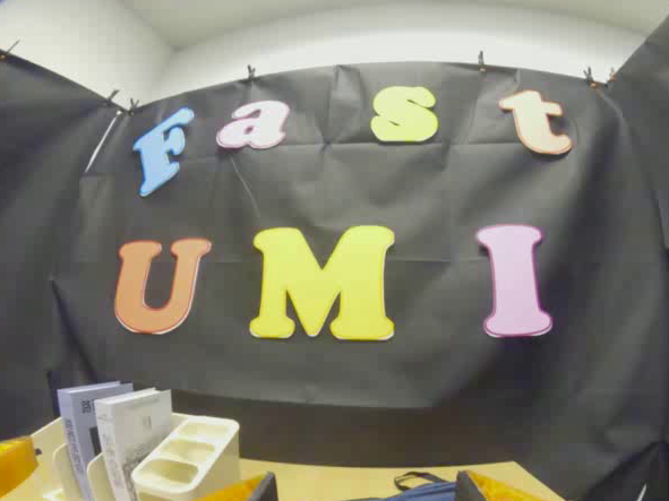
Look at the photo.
front-most of the spot at pixel (280, 215), the spot at pixel (406, 463):
the spot at pixel (406, 463)
the spot at pixel (166, 178) depth from viewpoint:
107.3 centimetres
real distance the spot at pixel (382, 420) to the spot at pixel (552, 373):
42.8 centimetres
the spot at pixel (552, 373) depth (from camera):
68.8 centimetres
